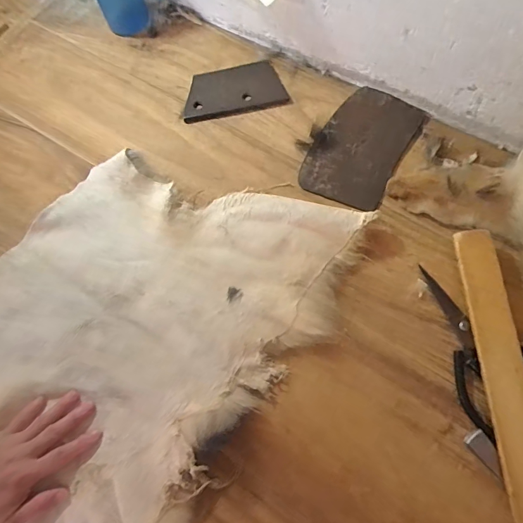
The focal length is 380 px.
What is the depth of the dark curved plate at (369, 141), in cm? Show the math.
Edges: (386, 93), (332, 200)
Real size ≈ 18.6 cm
Apparent size = √((386 − 332)² + (200 − 93)²) = 120 px
Depth = focal length × real size ÷ apparent size = 380 × 18.6 ÷ 120 = 58.9 cm
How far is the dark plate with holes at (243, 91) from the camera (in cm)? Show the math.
Edges: (182, 111), (286, 89)
Real size ≈ 18.3 cm
Apparent size = √((286 − 182)² + (111 − 89)²) = 106 px
Depth = focal length × real size ÷ apparent size = 380 × 18.3 ÷ 106 = 65.6 cm
